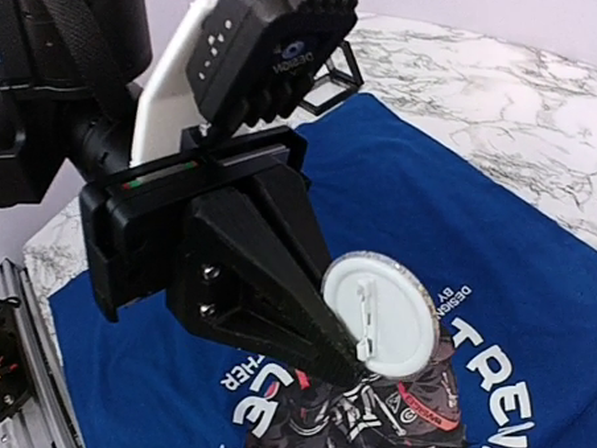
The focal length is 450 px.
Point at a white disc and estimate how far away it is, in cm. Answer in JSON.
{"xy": [386, 308], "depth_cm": 13.2}
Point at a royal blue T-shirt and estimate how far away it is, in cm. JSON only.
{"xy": [595, 366], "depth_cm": 26.1}
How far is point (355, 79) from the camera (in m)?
0.543
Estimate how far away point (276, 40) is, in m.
0.104
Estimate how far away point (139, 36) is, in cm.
16.6
